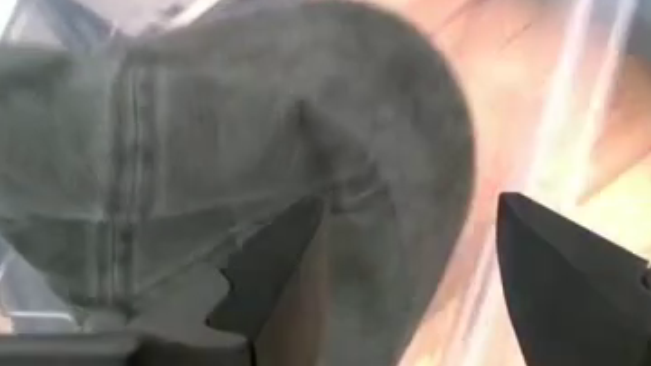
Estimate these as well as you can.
the grey hat located at (x=196, y=153) forward separation from the fingertips along the tool axis: 3.4 centimeters
the grey hat located at (x=196, y=153) lateral displacement relative to the gripper: left: 5.0 centimeters
